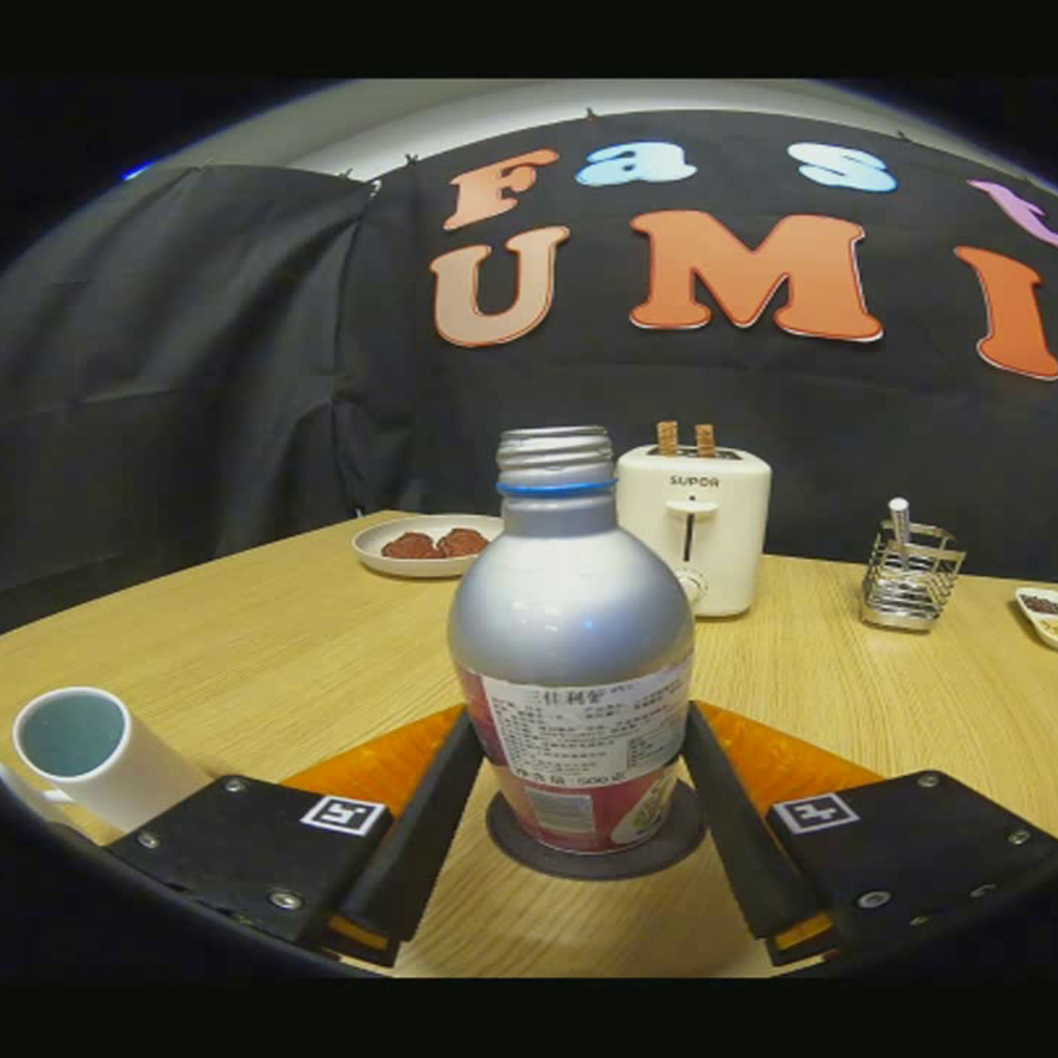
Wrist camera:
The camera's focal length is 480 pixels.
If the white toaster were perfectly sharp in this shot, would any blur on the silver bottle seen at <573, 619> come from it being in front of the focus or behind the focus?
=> in front of the focus
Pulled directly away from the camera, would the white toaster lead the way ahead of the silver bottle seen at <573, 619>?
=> yes
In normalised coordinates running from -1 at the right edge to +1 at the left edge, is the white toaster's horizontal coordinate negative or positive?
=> negative
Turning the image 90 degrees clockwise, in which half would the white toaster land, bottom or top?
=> bottom
